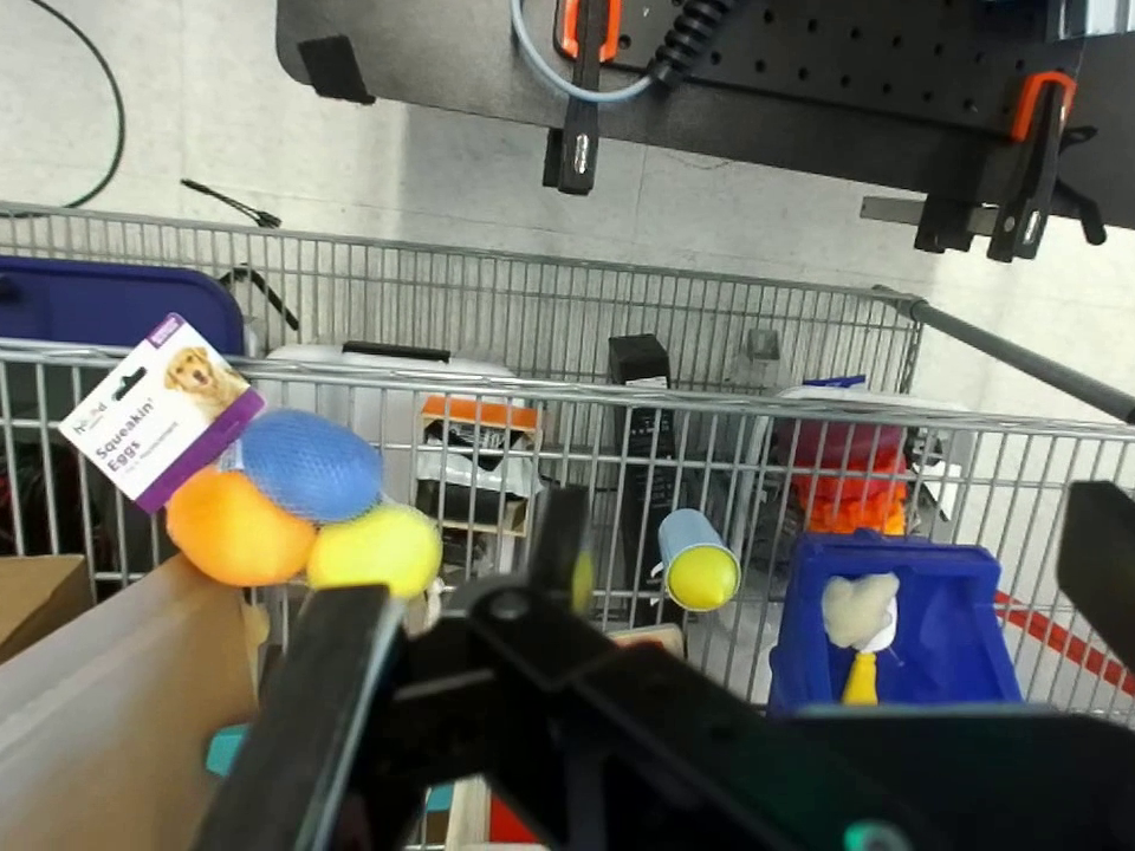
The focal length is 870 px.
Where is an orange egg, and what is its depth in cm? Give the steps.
Pixel: (234, 533)
Opposite edges: (177, 490), (295, 575)
Apparent size = sqrt((295 - 177)^2 + (575 - 490)^2) = 145 px
True size: about 8.4 cm
Depth = focal length * true size / apparent size = 870 * 8.4 / 145 = 50.4 cm
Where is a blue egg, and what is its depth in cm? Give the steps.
Pixel: (309, 462)
Opposite edges: (242, 438), (380, 496)
Apparent size = sqrt((380 - 242)^2 + (496 - 438)^2) = 150 px
True size: about 8.5 cm
Depth = focal length * true size / apparent size = 870 * 8.5 / 150 = 49.3 cm
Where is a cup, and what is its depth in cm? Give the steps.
Pixel: (702, 575)
Opposite edges: (663, 565), (732, 553)
Apparent size = sqrt((732 - 663)^2 + (565 - 553)^2) = 70 px
True size: about 4.5 cm
Depth = focal length * true size / apparent size = 870 * 4.5 / 70 = 55.9 cm
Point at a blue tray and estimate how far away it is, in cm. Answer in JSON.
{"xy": [944, 663], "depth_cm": 62.6}
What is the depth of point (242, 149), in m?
1.127
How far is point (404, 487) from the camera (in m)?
0.980
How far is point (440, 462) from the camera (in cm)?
95.0
